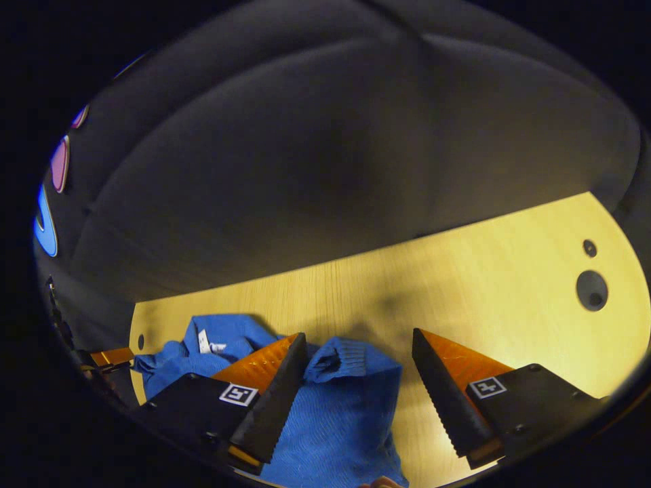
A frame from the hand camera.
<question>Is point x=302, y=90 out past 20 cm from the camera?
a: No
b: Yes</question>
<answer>a</answer>
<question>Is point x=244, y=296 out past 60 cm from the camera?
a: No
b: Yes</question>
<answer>a</answer>
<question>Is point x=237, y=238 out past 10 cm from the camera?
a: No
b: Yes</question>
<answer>b</answer>
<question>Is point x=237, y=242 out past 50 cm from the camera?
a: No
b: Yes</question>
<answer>a</answer>
